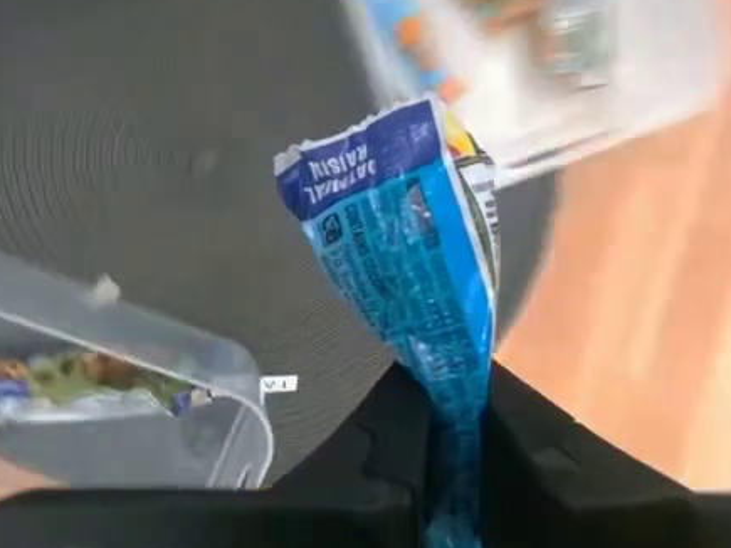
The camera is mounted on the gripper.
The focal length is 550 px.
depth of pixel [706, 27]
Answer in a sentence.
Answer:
Measured from the camera, pixel [706, 27] is 27.9 centimetres away.
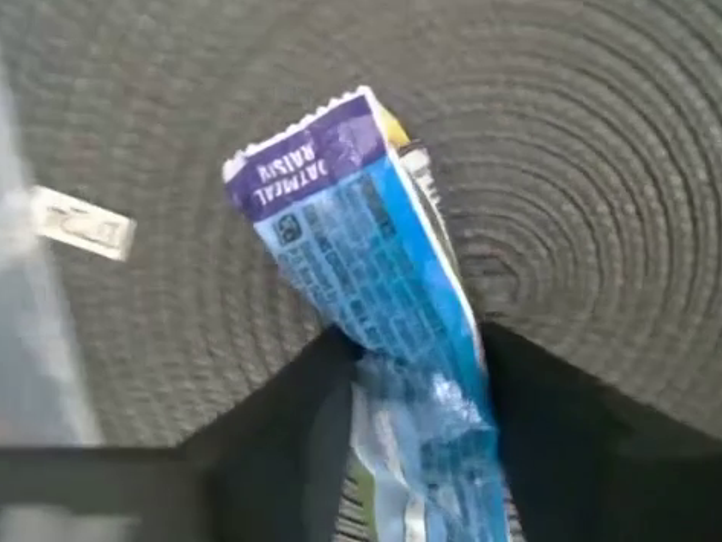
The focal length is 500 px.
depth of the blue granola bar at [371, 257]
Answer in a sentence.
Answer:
Measured from the camera, the blue granola bar at [371, 257] is 8.3 centimetres away.
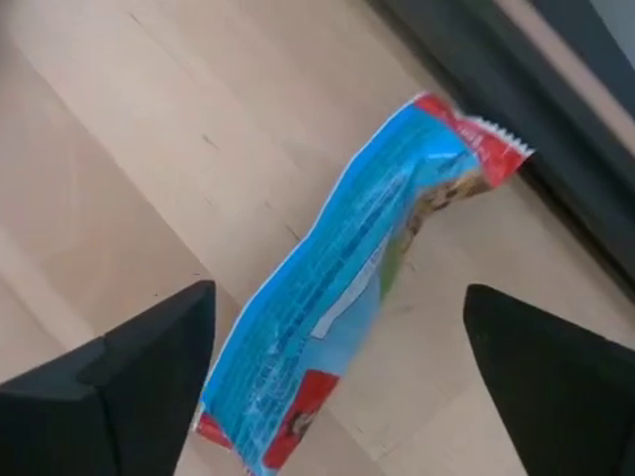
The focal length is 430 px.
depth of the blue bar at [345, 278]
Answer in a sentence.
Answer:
Measured from the camera, the blue bar at [345, 278] is 12.0 centimetres away.
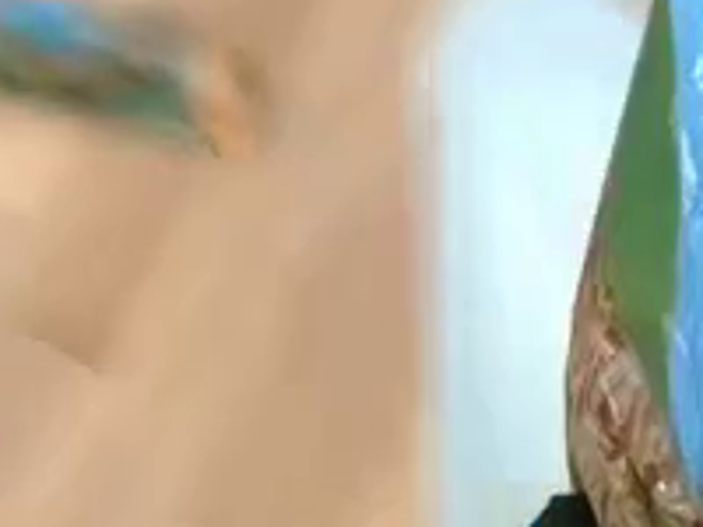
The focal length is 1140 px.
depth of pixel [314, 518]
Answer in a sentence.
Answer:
Measured from the camera, pixel [314, 518] is 34.7 centimetres away.
